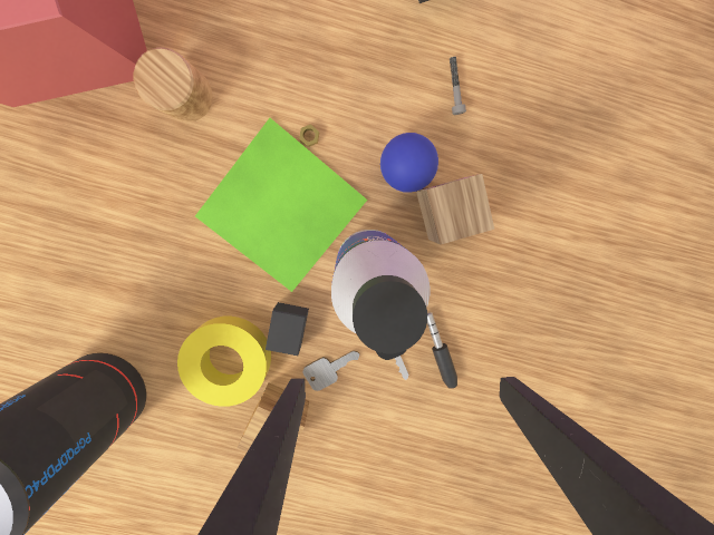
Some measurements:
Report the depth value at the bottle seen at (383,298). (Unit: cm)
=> Somewhere near 15.0 centimetres.
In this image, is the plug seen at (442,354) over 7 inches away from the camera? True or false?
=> true
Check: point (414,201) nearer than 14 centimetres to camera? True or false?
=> false
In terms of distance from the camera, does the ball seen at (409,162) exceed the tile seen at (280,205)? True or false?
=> false
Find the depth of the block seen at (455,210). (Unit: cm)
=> The camera is 25.1 centimetres from the block seen at (455,210).
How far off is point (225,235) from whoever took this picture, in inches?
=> About 11.2 inches from the camera.
